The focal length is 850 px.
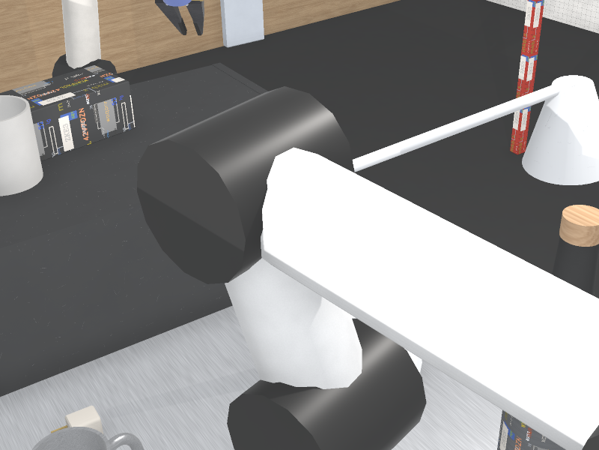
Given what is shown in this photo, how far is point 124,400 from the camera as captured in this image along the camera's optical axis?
89.3 cm

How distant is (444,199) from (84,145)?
1.870 meters

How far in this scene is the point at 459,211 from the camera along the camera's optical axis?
2.676 metres

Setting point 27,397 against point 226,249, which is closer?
point 226,249

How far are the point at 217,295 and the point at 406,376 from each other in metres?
0.430

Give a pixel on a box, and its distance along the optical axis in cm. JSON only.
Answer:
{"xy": [77, 109], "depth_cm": 99.4}

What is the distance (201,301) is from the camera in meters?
1.000

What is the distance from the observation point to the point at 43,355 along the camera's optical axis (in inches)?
35.78

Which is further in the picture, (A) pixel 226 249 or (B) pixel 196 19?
(B) pixel 196 19

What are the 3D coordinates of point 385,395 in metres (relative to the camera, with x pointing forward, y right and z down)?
(0.601, 0.061, 0.120)

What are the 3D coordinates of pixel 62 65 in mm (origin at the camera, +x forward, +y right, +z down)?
(1305, -362, -243)

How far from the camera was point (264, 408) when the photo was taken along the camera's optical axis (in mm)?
580

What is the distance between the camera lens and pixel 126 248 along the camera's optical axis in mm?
910

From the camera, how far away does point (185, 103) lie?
1.123 metres

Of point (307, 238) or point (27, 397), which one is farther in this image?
point (27, 397)

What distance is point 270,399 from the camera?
1.874ft

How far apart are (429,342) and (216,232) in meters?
0.153

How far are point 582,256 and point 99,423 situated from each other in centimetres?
48.9
